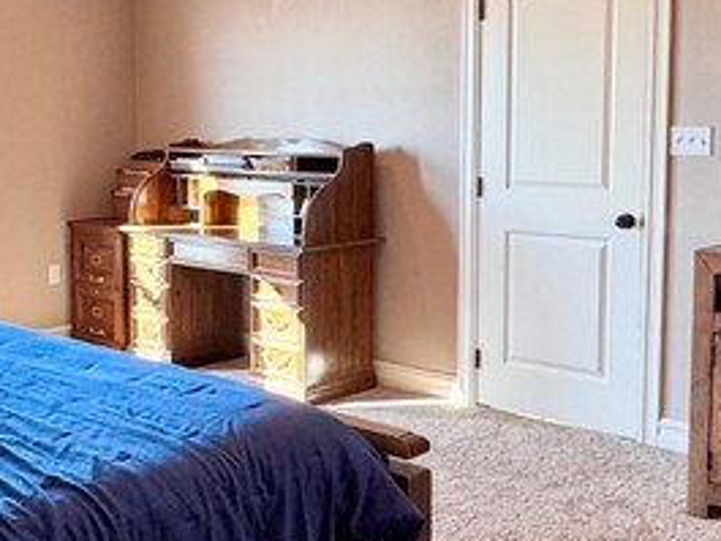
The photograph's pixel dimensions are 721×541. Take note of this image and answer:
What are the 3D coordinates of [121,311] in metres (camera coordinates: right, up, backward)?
(-1.31, -0.22, -5.66)

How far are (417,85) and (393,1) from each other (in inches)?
16.9

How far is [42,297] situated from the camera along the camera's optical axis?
5870mm

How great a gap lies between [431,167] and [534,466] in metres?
1.52

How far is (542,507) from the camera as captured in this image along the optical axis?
385 centimetres

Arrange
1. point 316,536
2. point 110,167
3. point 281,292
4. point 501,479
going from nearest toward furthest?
point 316,536 → point 501,479 → point 281,292 → point 110,167

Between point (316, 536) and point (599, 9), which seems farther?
point (599, 9)

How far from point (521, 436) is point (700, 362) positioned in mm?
1077

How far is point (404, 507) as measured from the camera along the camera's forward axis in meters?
2.48

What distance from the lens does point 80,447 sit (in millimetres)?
2170

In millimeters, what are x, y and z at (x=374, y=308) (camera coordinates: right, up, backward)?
(54, -186, -5370)

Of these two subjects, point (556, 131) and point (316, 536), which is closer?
point (316, 536)

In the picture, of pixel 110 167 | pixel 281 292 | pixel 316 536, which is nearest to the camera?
pixel 316 536

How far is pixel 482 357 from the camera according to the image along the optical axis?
5.03 m

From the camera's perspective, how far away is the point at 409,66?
5.07 meters

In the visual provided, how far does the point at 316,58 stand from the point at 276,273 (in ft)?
3.88

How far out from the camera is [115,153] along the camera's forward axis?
618cm

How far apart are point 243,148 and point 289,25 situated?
0.69 metres

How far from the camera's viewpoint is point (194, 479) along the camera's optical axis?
2126 mm

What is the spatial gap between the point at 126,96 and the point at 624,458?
3.53 m

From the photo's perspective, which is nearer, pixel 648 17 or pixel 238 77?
pixel 648 17

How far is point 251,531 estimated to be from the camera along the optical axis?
2.17m

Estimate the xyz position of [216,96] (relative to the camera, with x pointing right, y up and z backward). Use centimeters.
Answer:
(-82, 99, -586)
